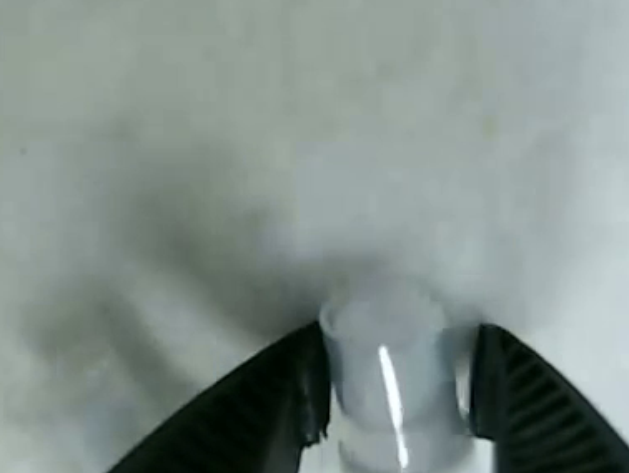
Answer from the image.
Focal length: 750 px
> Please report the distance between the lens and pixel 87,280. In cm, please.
Maybe 11.8 cm.
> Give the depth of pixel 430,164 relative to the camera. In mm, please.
Maybe 114 mm.
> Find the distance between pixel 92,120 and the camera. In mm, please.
That's 108 mm.
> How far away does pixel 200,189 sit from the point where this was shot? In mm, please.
Its depth is about 111 mm.
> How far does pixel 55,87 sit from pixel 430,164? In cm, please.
They're about 5.3 cm apart.
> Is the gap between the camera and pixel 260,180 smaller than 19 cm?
Yep.
